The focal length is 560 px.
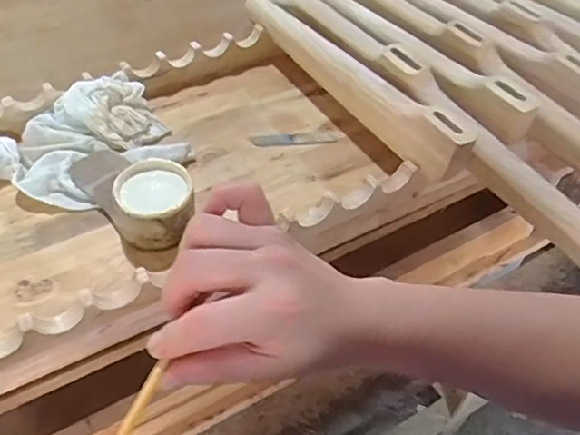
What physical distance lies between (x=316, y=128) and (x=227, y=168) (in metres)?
0.132

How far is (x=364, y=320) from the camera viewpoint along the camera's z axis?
304 mm

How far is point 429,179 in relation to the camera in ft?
1.943

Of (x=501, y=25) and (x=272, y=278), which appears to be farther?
(x=501, y=25)

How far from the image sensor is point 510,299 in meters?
0.347

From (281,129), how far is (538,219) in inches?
12.31

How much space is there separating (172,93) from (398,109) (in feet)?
1.000

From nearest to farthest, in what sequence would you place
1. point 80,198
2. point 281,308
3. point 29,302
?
1. point 281,308
2. point 29,302
3. point 80,198

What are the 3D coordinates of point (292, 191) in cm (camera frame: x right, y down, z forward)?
(0.3, -2.9, 62.9)

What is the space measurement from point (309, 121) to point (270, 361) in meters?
0.476

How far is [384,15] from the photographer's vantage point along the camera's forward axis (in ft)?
2.502

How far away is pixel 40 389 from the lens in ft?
1.605

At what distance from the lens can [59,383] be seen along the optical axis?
1.634ft

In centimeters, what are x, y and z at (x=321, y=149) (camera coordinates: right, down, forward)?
(3.8, -8.2, 68.4)

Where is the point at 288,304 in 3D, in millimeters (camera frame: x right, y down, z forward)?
(-1, 41, 263)

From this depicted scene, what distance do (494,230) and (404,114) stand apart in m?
0.237

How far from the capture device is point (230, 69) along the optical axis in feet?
2.512

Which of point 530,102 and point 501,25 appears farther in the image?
point 501,25

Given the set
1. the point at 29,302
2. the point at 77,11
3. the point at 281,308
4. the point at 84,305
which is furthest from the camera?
the point at 77,11

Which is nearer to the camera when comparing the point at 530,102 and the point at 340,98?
the point at 530,102

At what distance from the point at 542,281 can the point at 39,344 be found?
2.208ft

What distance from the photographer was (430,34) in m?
0.717

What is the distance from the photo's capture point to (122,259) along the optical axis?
1.817 ft
